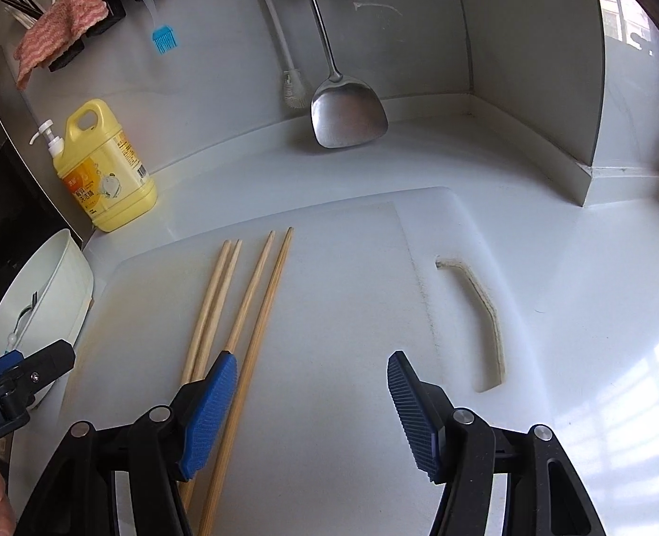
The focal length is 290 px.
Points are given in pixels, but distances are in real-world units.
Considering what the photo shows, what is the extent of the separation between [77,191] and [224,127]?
26.7 centimetres

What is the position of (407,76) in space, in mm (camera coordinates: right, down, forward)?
(121, -292, 361)

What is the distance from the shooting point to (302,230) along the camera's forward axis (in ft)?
0.79

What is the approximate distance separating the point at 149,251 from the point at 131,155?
0.19 metres

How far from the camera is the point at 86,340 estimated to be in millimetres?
219

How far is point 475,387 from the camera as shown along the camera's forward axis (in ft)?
0.43

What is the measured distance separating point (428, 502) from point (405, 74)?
0.48 metres

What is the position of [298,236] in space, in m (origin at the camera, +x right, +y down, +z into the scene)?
(-0.025, -0.026, 0.237)

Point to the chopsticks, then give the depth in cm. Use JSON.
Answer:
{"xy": [251, 348], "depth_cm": 16.9}

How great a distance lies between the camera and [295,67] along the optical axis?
0.34 meters

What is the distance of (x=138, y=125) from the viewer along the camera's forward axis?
35.8 centimetres

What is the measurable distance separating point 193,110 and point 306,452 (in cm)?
46.1

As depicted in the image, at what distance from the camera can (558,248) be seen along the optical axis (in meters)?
0.19

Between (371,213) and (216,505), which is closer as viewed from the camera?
(216,505)

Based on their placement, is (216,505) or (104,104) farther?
(104,104)

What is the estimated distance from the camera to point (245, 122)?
0.40 meters

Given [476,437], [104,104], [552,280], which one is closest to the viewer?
[476,437]

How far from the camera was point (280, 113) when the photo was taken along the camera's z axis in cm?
39.4
